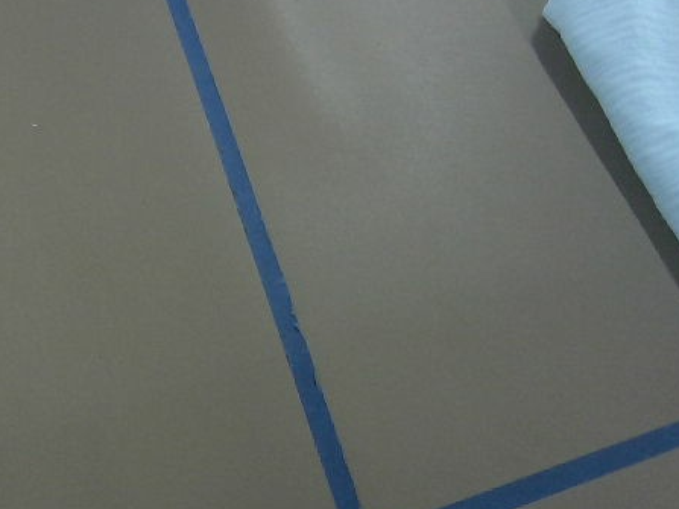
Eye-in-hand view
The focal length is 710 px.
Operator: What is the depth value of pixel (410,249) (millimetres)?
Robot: 335 millimeters
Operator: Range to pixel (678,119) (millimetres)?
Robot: 374 millimeters
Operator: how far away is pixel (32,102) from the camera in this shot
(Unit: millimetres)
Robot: 335 millimeters
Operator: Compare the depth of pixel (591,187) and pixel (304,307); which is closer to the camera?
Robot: pixel (304,307)
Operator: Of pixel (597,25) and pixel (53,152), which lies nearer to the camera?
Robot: pixel (53,152)
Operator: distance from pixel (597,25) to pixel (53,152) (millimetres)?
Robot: 287 millimeters
